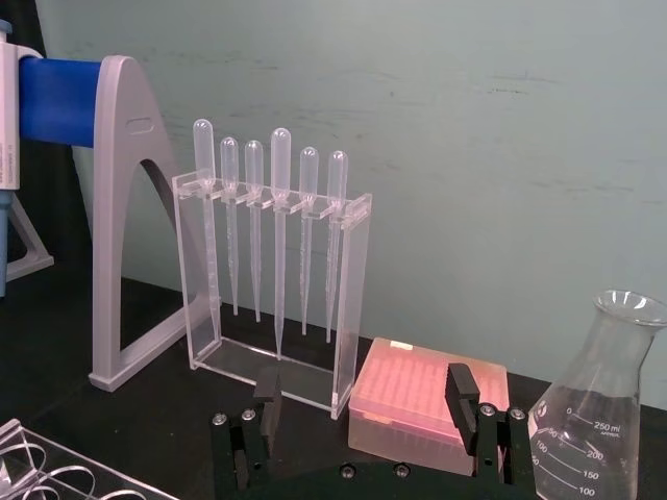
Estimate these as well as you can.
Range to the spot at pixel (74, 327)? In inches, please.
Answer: About 17.9 in
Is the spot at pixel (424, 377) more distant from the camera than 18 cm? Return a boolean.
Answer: True
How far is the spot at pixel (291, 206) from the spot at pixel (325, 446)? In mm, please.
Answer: About 195 mm
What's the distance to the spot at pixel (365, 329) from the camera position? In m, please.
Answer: About 0.814 m
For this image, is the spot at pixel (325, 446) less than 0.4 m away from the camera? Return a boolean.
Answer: True
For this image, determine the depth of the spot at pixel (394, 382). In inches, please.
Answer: About 12.7 in
